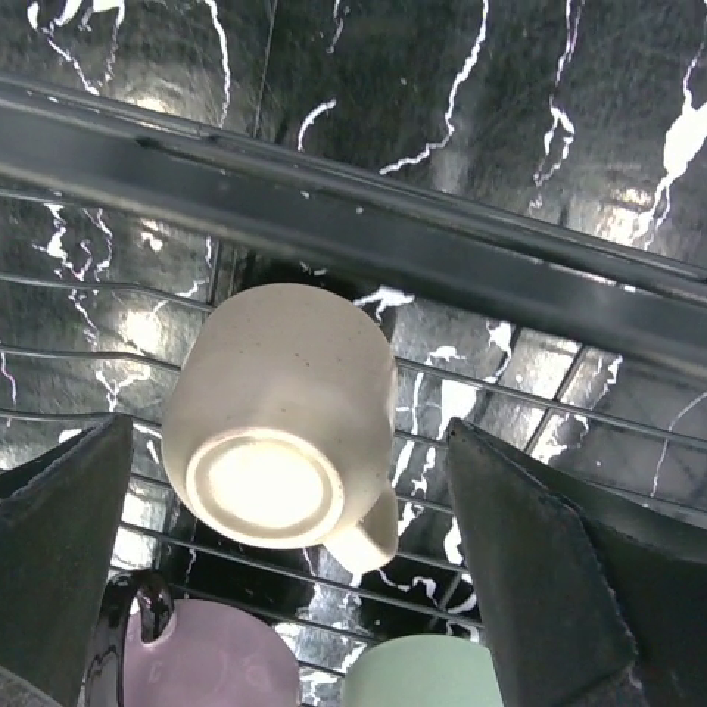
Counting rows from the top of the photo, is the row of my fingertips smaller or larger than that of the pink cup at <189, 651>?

The row number is smaller for the fingertips.

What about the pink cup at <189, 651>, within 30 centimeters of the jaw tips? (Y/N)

Y

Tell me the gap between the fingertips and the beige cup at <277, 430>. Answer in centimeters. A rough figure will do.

Looks like 2 centimeters.

